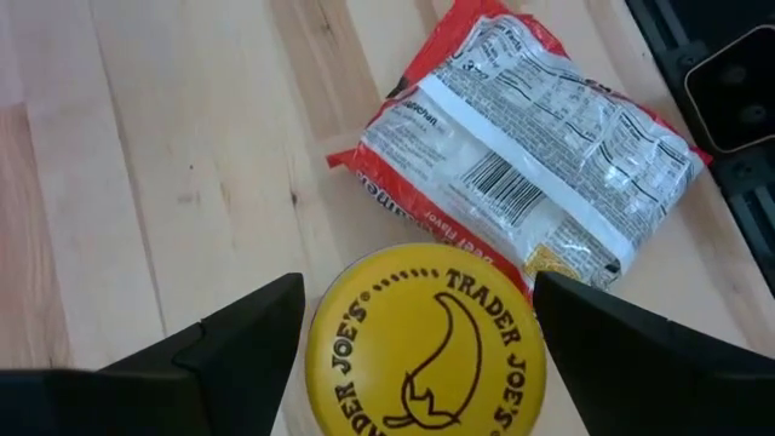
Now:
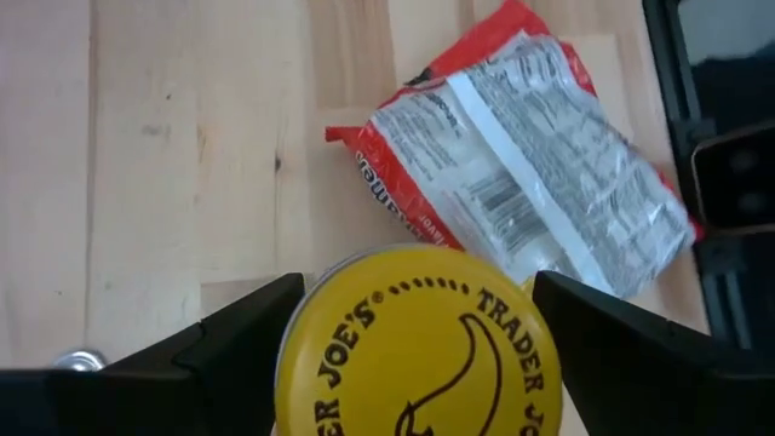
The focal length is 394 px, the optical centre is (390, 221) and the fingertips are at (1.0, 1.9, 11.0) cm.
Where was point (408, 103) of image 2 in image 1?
[391, 116]
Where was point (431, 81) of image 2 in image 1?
[407, 90]
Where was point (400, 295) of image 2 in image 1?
[383, 291]
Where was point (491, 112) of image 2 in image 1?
[465, 102]
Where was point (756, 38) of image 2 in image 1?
out of view
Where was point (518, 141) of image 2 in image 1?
[497, 121]
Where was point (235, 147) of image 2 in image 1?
[255, 193]
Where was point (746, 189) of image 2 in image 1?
[743, 103]
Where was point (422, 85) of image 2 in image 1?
[400, 95]
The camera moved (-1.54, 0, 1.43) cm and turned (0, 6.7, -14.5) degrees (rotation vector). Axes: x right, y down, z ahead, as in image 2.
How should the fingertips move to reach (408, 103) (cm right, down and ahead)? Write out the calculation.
In image 1: (391, 116)
Lens distortion: small
Corrected for the turn = (391, 116) rotated by (0, -6.7, 14.5) degrees = (372, 114)
Parallax in x = 372 - 408 = -36 px
Pixels from centre = 372 - 390 = -18 px
Depth = (focal length × move right - pixels from centre × move ahead) / parallax = (394 × (-1.54) - (-18) × 1.43) / (-36) = (-606.76 - (-25.74)) / (-36) = -581.02 / (-36) = 16.1 cm
Right of the camera = (x - centre x) × depth / focal length = (408 - 390) × 16.1 / 394 = 0.7 cm
Down from the camera = (y - centre y) × depth / focal length = (103 - 221) × 16.1 / 394 = -4.8 cm
From the fingertips = (right, down, depth) - fingertips = (0.7, -4.8, 16.1) - (1.0, 1.9, 11.0) = (-0.3, -6.7, 5.1) cm
Between the fingers? no
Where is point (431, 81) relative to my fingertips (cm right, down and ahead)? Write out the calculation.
In image 1: (407, 90)
Lens distortion: small
Corrected for the turn = (407, 90) rotated by (0, -6.7, 14.5) degrees = (394, 93)
Parallax in x = 394 - 431 = -37 px
Pixels from centre = 394 - 390 = 4 px
Depth = (focal length × move right - pixels from centre × move ahead) / parallax = (394 × (-1.54) - 4 × 1.43) / (-37) = (-606.76 - 5.72) / (-37) = -612.48 / (-37) = 16.6 cm
Right of the camera = (x - centre x) × depth / focal length = (431 - 390) × 16.6 / 394 = 1.7 cm
Down from the camera = (y - centre y) × depth / focal length = (81 - 221) × 16.6 / 394 = -5.9 cm
From the fingertips = (right, down, depth) - fingertips = (1.7, -5.9, 16.6) - (1.0, 1.9, 11.0) = (0.7, -7.8, 5.6) cm
Between the fingers? no
